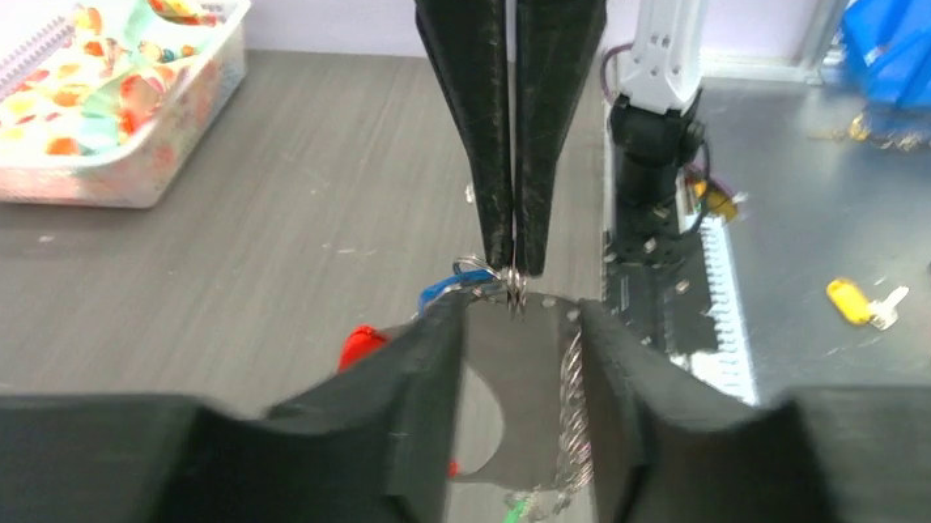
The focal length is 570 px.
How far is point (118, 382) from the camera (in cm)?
48.8
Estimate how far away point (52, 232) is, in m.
0.604
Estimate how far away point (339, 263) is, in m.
0.576
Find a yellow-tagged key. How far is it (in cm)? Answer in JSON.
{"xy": [853, 305], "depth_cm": 53.2}
